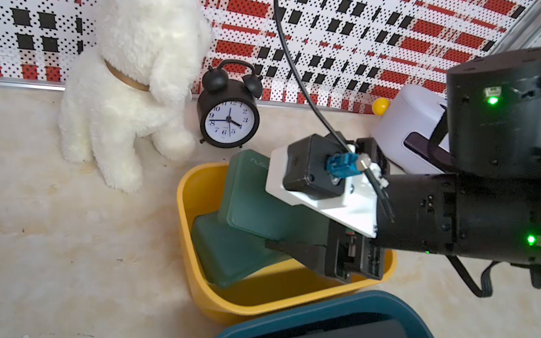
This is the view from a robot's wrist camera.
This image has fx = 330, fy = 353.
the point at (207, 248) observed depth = 31.3 centimeters
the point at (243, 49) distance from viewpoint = 57.1 centimeters
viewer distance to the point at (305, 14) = 56.6 centimeters
